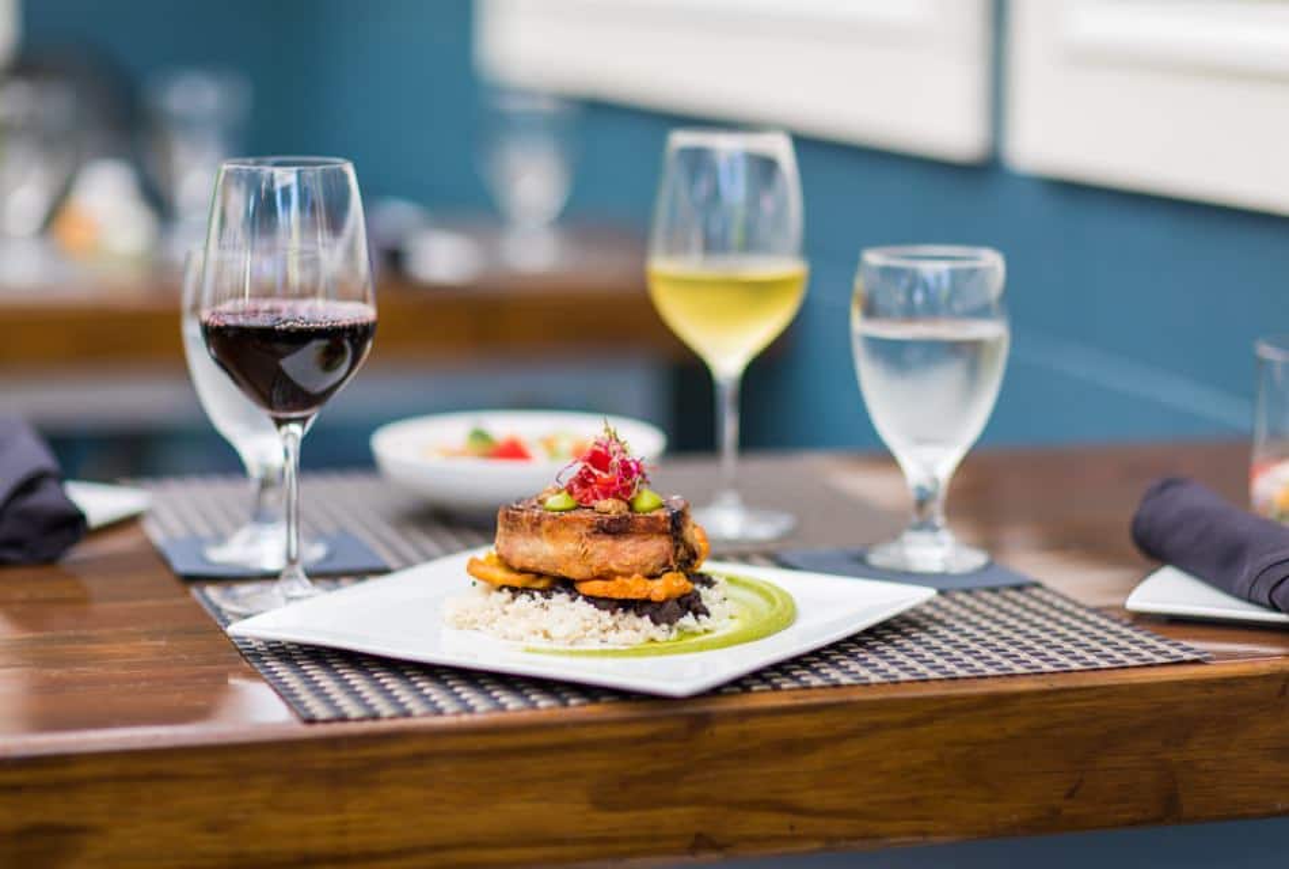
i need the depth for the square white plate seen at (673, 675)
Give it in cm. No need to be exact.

Roughly 144 cm.

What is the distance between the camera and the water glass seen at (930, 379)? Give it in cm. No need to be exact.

Roughly 165 cm.

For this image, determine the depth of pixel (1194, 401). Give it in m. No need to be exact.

Roughly 2.34 m.

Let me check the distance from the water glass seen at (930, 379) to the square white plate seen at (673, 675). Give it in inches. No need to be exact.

Roughly 11 in.

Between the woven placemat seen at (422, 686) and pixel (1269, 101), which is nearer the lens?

The woven placemat seen at (422, 686).

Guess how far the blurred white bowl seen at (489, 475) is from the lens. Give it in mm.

Roughly 1789 mm.

